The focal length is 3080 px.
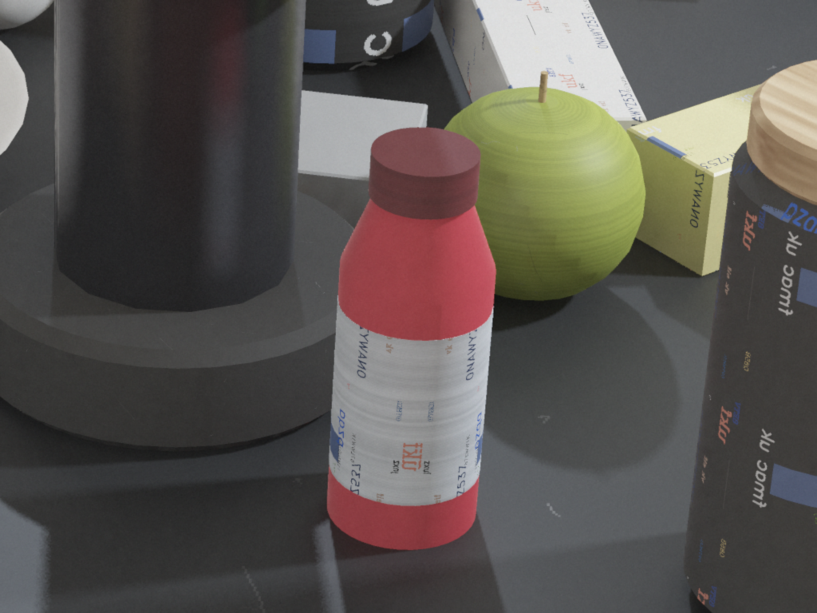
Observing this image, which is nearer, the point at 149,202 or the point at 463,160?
the point at 463,160

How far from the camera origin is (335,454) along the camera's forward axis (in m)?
0.877

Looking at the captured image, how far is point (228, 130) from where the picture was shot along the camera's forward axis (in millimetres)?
893

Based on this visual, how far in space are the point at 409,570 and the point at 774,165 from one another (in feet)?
0.547

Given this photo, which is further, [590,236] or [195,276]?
[590,236]

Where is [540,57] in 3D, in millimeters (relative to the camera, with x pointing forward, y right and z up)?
(1086, 47, 88)

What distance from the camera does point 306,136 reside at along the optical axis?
1.049 meters

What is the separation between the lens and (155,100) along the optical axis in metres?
0.884

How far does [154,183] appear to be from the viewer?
89.7 centimetres

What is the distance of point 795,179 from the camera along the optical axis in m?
0.779

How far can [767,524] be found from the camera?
2.698ft

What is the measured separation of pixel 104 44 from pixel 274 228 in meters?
0.081

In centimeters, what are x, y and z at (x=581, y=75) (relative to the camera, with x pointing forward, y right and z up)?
(107.5, 6.0, 8.1)

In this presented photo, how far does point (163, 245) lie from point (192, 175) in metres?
0.025

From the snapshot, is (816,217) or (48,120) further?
(48,120)

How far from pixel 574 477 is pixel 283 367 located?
0.303 ft

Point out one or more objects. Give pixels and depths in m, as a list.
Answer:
- bottle [412,347]: 0.844 m

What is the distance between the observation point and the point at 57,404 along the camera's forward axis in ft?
2.992
